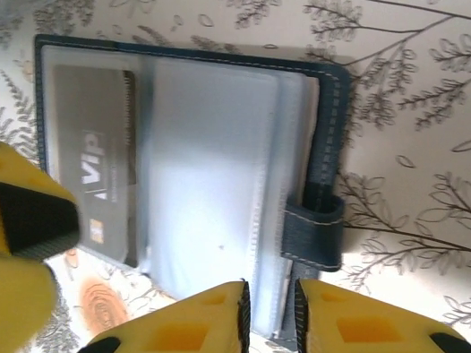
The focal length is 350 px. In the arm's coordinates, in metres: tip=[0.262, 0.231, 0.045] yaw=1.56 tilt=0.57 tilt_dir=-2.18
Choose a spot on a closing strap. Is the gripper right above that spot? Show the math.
Closing strap: at (312, 230)
Going straight down, the gripper lands at: (304, 265)
Gap right in the image ≈ 0.004 m
Gap up in the image ≈ 0.012 m
Image right, in the arm's axes = (cos(yaw), sin(yaw)) = (cos(1.56), sin(1.56)) = (0.011, 1.000)
Image up, in the arm's axes = (-sin(yaw), cos(yaw)) = (-1.000, 0.011)
Move = gap right * image right + gap up * image up = 0.004 * (0.011, 1.000) + 0.012 * (-1.000, 0.011) = (-0.012, 0.004) m
Target = tip + move = (0.262, 0.231) + (-0.012, 0.004) = (0.250, 0.235) m
Distance to move = sqrt((-0.012)^2 + 0.004^2) = 0.013 m
Lined up (within 0.02 m)? 0.013 < 0.02, so yes
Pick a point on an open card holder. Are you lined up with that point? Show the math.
Open card holder: at (212, 190)
Going straight down, the gripper lands at: (304, 265)
Gap right in the image ≈ -0.035 m
Gap up in the image ≈ 0.021 m
Image right, in the arm's axes = (cos(yaw), sin(yaw)) = (cos(1.56), sin(1.56)) = (0.011, 1.000)
Image up, in the arm's axes = (-sin(yaw), cos(yaw)) = (-1.000, 0.011)
Move = gap right * image right + gap up * image up = -0.035 * (0.011, 1.000) + 0.021 * (-1.000, 0.011) = (-0.021, -0.035) m
Target = tip + move = (0.262, 0.231) + (-0.021, -0.035) = (0.241, 0.196) m
Distance to move = sqrt((-0.021)^2 + (-0.035)^2) = 0.041 m
Lined up (within 0.02 m)? 0.041 >= 0.02, so no
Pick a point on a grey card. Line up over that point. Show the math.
Grey card: at (96, 181)
Going straight down, the gripper lands at: (304, 265)
Gap right in the image ≈ -0.102 m
Gap up in the image ≈ 0.020 m
Image right, in the arm's axes = (cos(yaw), sin(yaw)) = (cos(1.56), sin(1.56)) = (0.011, 1.000)
Image up, in the arm's axes = (-sin(yaw), cos(yaw)) = (-1.000, 0.011)
Move = gap right * image right + gap up * image up = -0.102 * (0.011, 1.000) + 0.020 * (-1.000, 0.011) = (-0.021, -0.102) m
Target = tip + move = (0.262, 0.231) + (-0.021, -0.102) = (0.241, 0.129) m
Distance to move = sqrt((-0.021)^2 + (-0.102)^2) = 0.104 m
Lined up before the move (within 0.02 m)? 0.104 >= 0.02, so no
